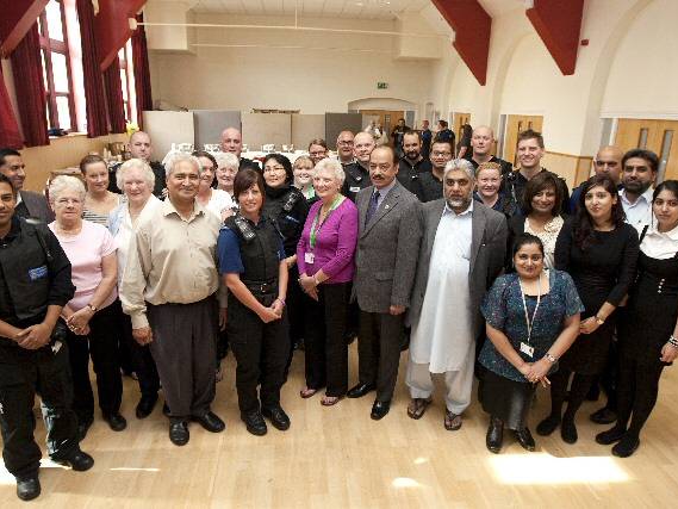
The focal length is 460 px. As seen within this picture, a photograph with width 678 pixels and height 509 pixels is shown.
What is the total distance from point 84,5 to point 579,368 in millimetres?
9688

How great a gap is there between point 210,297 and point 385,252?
1.06m

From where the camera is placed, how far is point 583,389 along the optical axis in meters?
2.79

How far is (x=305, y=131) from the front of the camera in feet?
36.8

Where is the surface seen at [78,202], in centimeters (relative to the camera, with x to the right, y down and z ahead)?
(-137, -27, 237)

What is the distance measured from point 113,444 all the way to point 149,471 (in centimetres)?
36

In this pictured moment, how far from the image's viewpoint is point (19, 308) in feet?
6.62

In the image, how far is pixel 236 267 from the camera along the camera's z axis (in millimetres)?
2468

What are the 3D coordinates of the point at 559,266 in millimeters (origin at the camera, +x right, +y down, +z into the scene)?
(1209, 65, 2582)

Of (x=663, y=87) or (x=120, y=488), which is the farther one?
(x=663, y=87)

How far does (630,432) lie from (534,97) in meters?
8.04

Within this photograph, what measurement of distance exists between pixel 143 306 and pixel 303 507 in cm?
133

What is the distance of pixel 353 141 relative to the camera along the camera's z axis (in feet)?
14.6

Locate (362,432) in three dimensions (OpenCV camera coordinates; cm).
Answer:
(15, 111, 290)

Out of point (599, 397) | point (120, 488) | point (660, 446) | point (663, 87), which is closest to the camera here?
point (120, 488)

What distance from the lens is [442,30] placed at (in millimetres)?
13592

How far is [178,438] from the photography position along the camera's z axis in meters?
2.71

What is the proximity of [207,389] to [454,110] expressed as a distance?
12.7 metres

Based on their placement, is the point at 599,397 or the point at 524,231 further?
the point at 599,397

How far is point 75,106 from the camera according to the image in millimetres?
8432

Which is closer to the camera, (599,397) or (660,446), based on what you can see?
(660,446)

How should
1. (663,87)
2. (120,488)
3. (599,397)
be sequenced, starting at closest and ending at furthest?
(120,488) → (599,397) → (663,87)

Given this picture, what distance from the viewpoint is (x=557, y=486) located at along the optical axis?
2.51m
